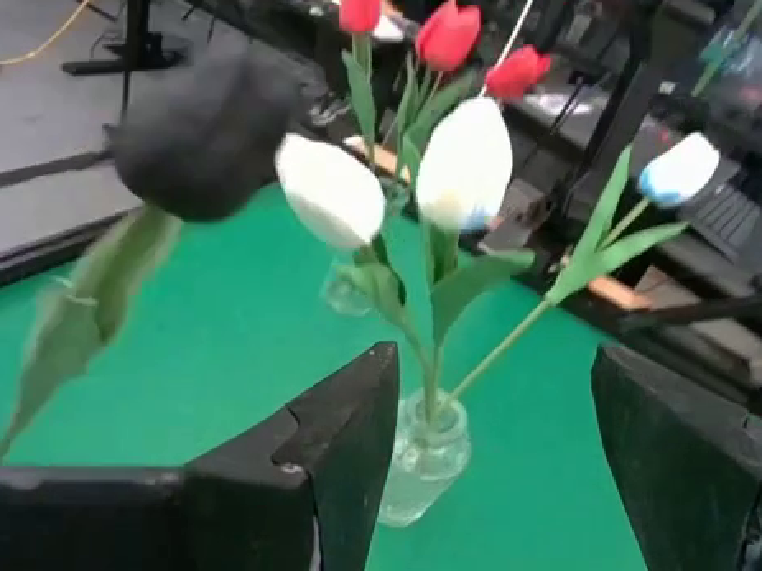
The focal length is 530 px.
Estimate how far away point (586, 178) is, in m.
0.670
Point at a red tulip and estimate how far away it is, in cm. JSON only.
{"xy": [448, 35], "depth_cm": 38.0}
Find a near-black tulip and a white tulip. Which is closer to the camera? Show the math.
Near-black tulip: pixel (203, 132), depth: about 11.7 cm
White tulip: pixel (329, 185), depth: about 17.9 cm
Compare the depths: 11.7 < 17.9
Closer: near-black tulip
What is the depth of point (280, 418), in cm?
7.2
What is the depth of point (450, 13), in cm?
39.5
